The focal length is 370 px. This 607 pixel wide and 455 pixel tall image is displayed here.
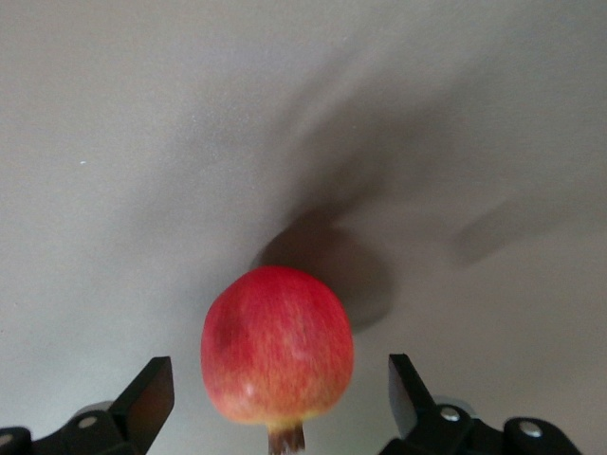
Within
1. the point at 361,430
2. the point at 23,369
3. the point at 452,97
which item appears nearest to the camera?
the point at 452,97

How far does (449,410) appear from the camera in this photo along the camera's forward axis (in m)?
0.105

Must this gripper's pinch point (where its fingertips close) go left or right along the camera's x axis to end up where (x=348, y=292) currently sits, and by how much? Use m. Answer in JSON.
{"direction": "right", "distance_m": 0.035}

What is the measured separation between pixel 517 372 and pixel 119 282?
0.254 metres

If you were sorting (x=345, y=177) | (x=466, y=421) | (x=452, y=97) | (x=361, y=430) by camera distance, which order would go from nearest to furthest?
1. (x=466, y=421)
2. (x=452, y=97)
3. (x=345, y=177)
4. (x=361, y=430)

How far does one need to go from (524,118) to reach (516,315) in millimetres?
105

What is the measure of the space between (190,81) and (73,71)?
0.059 m

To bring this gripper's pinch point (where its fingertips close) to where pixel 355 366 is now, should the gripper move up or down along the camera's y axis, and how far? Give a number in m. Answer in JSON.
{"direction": "down", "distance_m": 0.029}

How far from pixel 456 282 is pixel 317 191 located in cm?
8.7

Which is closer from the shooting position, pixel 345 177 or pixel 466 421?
pixel 466 421

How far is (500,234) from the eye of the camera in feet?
0.572

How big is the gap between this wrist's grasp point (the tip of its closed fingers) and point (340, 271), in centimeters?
6.1

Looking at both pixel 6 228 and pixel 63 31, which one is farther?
pixel 6 228

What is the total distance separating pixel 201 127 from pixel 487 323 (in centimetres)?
18.2

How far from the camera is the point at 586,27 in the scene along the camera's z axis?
13.0 cm

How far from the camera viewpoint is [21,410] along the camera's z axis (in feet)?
1.117

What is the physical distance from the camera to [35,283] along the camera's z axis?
0.256 meters

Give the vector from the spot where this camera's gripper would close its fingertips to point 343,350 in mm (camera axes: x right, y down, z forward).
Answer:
(28, -5, 1)

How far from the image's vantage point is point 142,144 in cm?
18.6

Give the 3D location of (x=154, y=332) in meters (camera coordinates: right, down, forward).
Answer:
(-0.107, 0.073, 0.259)

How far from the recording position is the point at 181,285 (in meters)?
0.231

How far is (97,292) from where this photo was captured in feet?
0.816

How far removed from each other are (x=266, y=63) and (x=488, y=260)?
140mm

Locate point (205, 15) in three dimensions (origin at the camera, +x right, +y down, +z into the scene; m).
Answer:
(-0.042, -0.088, 0.151)

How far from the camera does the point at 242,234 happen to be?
0.203 meters

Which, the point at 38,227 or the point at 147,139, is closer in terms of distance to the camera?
the point at 147,139

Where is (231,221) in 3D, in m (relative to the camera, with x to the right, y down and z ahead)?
(-0.040, -0.004, 0.200)
